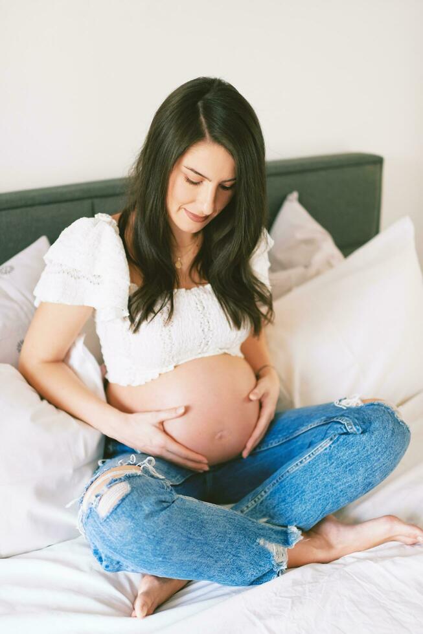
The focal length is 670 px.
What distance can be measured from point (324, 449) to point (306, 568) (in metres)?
0.22

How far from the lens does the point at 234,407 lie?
1.35 metres

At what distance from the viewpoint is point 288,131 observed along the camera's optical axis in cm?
212

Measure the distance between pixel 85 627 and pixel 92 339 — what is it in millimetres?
607

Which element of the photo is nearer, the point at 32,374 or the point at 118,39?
the point at 32,374

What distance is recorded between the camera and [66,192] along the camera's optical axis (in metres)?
1.57

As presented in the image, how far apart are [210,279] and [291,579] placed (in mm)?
605

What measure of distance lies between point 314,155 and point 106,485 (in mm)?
1476

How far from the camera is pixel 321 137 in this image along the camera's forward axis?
2.23 m

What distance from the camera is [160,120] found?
1.21m

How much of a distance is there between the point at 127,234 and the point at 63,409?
0.36 metres

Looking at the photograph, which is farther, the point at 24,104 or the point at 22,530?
the point at 24,104

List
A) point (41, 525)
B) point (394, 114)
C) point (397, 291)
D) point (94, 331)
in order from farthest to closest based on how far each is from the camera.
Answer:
point (394, 114) > point (397, 291) > point (94, 331) > point (41, 525)

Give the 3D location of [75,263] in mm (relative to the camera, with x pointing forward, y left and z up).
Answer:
(1229, 248, 97)

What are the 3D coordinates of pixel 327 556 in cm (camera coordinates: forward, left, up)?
(121, -21, -43)

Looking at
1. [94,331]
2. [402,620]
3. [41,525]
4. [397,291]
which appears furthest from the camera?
[397,291]

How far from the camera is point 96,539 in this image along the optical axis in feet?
3.53

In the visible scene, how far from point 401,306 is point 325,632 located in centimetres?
96

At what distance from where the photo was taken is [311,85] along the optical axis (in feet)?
7.04

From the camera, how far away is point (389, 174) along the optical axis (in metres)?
2.53

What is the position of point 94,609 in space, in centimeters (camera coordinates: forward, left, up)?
(106, 18, -46)

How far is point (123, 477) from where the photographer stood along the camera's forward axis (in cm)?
110
